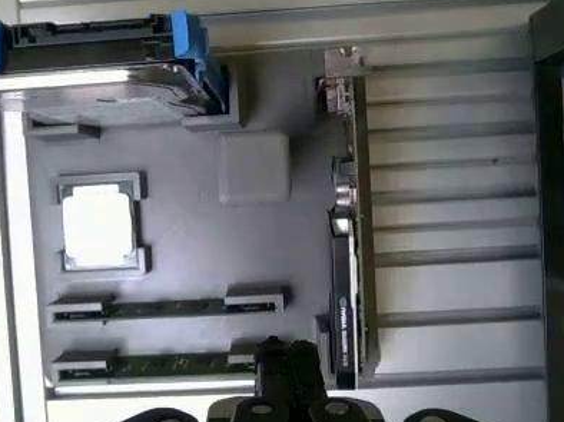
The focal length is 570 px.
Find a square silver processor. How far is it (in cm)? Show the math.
Pixel: (102, 243)
Edges: (99, 174), (106, 278)
Span in the image = √((106 − 99)² + (278 − 174)²) = 104 px
Real span ≈ 6.5 cm
Depth = focal length × real span ÷ span in the image = 570 × 6.5 ÷ 104 = 35.6 cm
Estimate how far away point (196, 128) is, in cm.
33.1
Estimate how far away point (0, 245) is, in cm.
37.3
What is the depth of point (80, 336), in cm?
36.4
